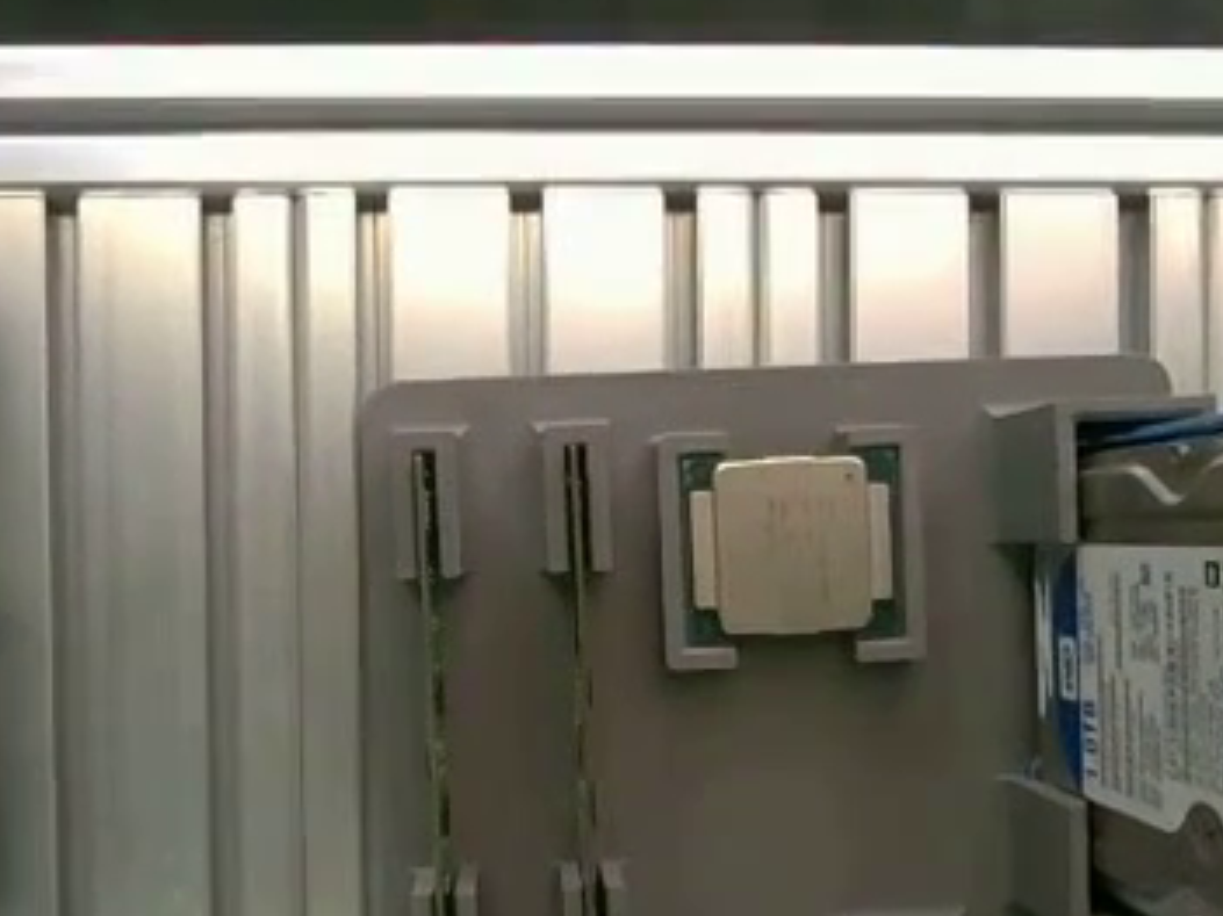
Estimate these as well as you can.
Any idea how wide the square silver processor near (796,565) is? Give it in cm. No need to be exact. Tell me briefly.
Something like 4 cm.
